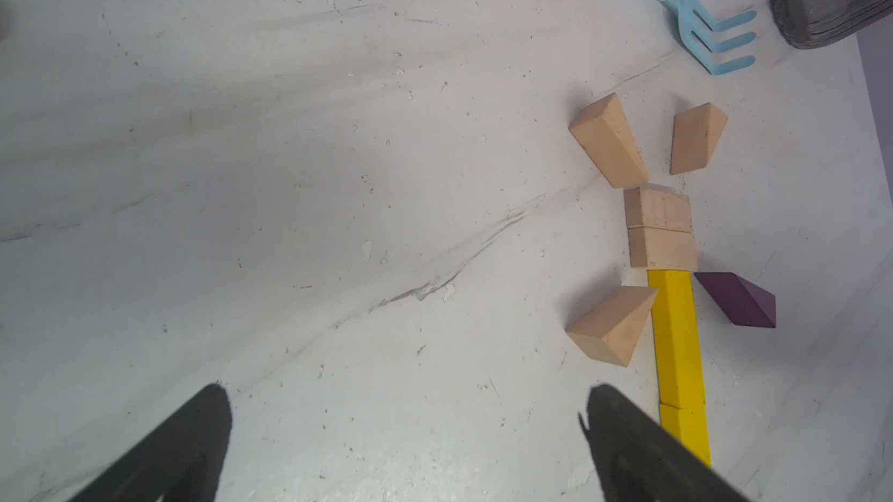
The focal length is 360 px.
Q: The tan block located at (602, 132) — real length? Reply in plain English.
A: A ruler laid along the tan block located at (602, 132) would read about 6.6 centimeters.
